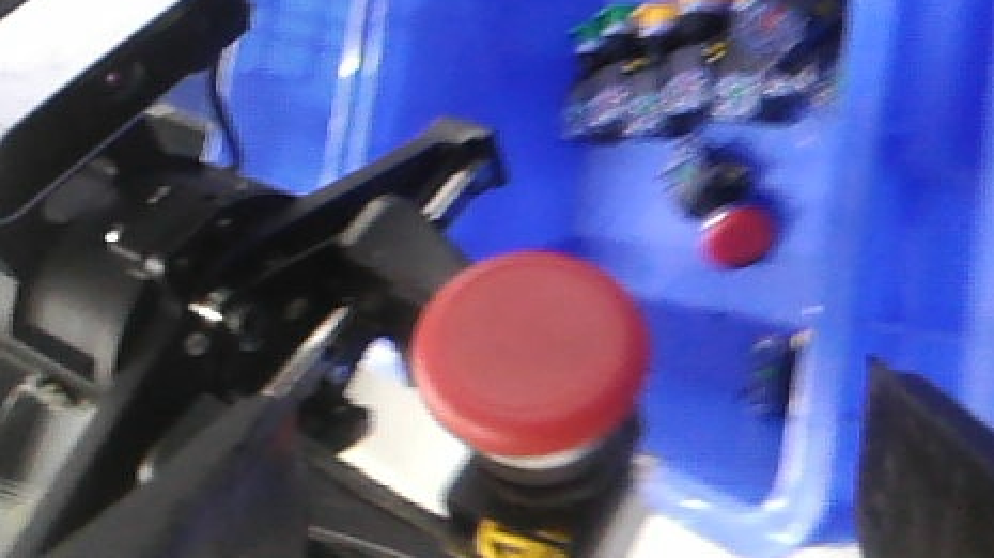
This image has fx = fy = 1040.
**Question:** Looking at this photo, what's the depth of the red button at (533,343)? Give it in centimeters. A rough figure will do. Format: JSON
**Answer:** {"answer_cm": 17}

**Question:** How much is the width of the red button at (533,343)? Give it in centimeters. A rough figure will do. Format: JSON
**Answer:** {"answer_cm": 4}

